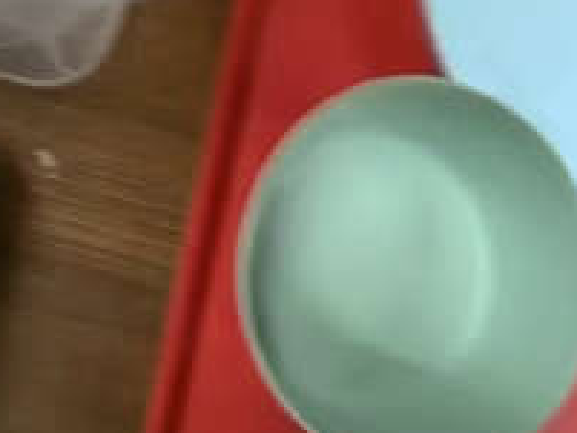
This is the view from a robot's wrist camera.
range to the surface at (297, 81) (cm):
32.7
depth of the surface at (529, 182) (cm):
31.5
measured depth of the surface at (366, 101) (cm):
30.1
estimated 3D distance, the surface at (314, 15) to the surface at (366, 101) (cm):
4.8
